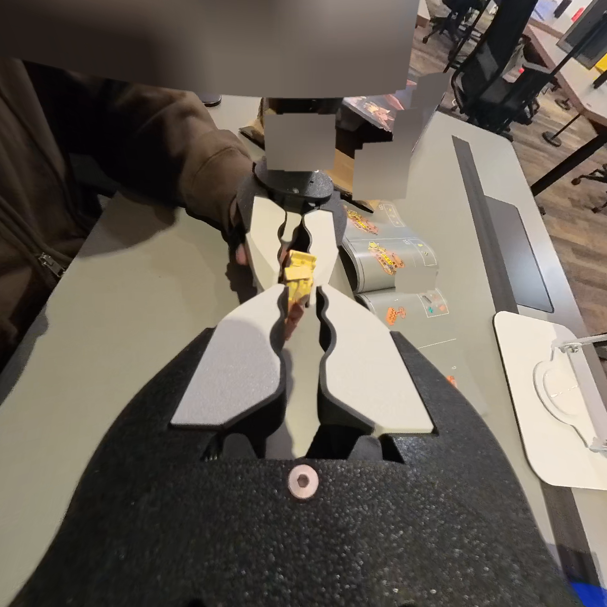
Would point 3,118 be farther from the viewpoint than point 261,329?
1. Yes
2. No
1.
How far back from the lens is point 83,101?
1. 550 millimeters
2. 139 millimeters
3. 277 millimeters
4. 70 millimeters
3.
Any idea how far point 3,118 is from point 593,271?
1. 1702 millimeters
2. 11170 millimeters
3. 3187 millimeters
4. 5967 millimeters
3.
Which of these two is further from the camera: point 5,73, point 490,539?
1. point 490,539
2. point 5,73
2.
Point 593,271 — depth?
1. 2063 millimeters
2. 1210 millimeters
1.
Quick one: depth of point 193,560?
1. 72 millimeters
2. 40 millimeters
2.
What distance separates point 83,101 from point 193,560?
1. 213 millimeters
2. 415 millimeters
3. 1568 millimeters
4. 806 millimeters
2.
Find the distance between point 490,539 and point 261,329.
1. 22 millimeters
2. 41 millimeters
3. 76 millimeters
3.
